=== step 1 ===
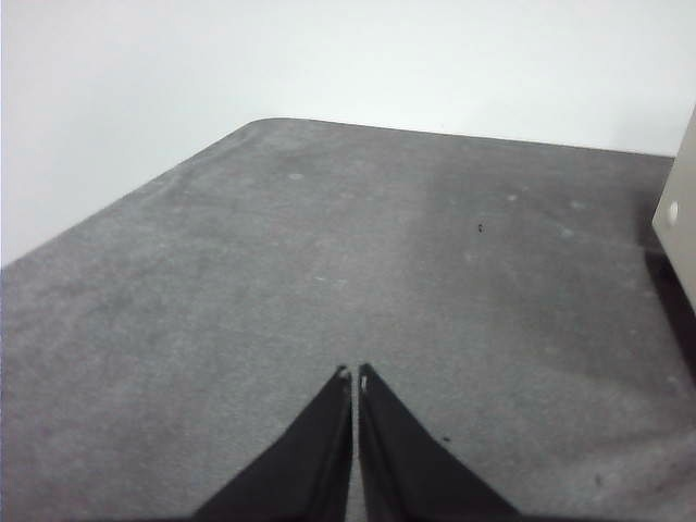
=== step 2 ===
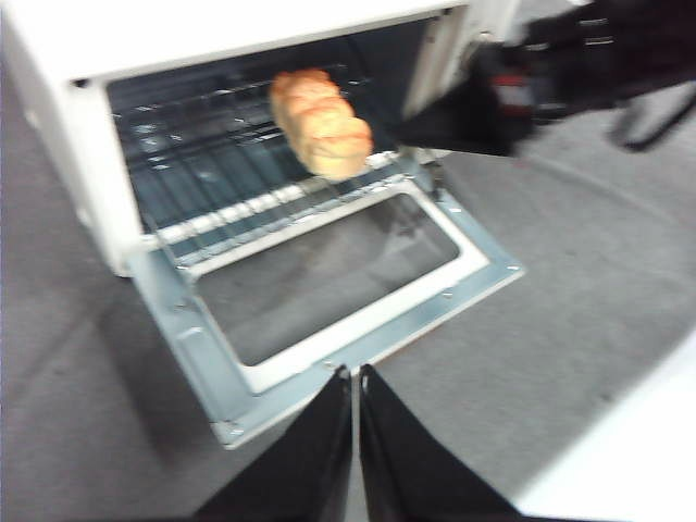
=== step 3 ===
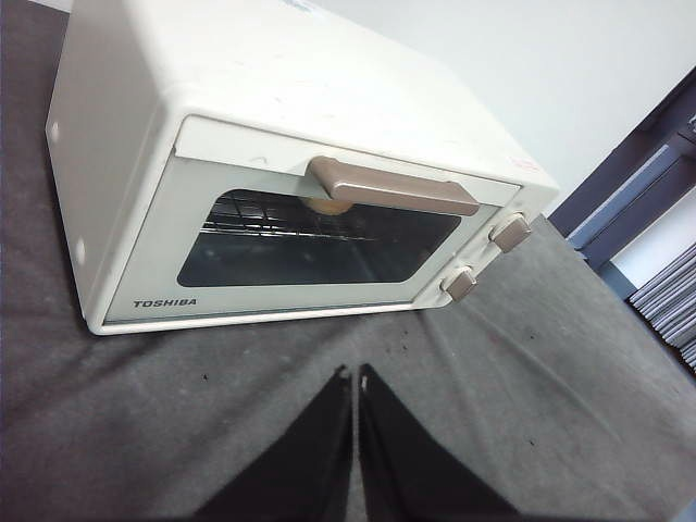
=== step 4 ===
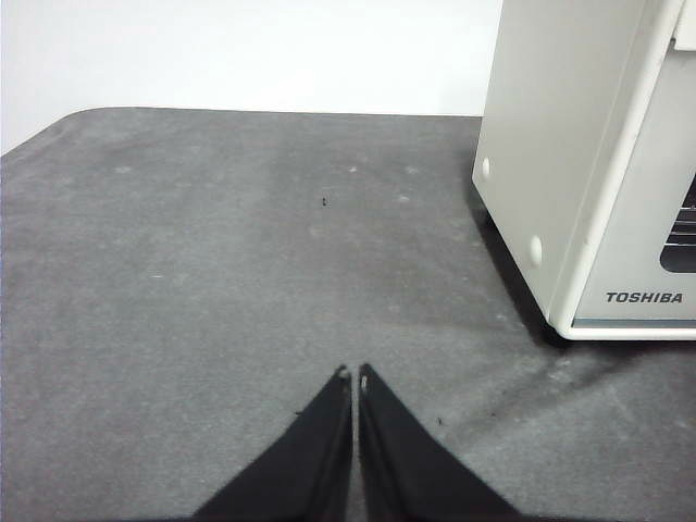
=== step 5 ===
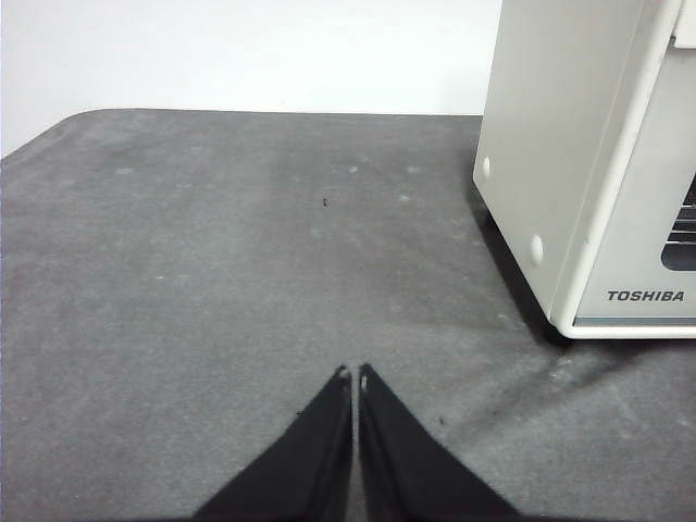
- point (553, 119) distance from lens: 27.4 centimeters
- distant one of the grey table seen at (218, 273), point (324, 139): Point (324, 139)
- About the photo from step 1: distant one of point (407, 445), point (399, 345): Point (399, 345)
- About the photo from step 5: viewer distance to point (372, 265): 37.4 centimeters
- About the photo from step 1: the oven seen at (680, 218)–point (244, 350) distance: 31.6 centimeters
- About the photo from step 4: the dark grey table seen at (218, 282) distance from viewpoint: 34.9 centimeters
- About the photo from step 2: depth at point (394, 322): 38.2 centimeters
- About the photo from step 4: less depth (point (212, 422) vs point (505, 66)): Point (212, 422)
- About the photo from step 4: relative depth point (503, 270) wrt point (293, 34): -25.8 centimeters
